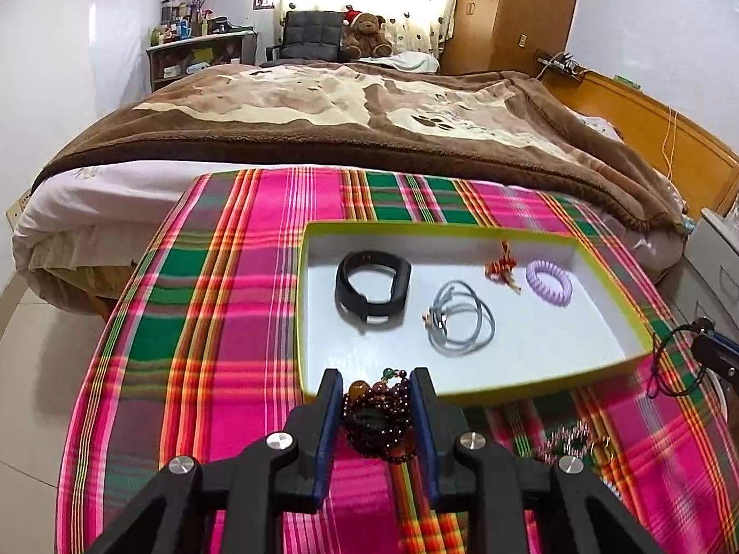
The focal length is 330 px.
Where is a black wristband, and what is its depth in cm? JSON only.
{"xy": [347, 298], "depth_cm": 22.4}
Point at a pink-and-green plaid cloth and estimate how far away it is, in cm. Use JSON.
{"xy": [193, 370], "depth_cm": 18.0}
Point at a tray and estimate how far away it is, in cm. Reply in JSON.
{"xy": [546, 348], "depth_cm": 23.0}
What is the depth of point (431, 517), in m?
0.141
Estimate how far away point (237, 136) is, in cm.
46.8
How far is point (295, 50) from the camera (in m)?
1.820
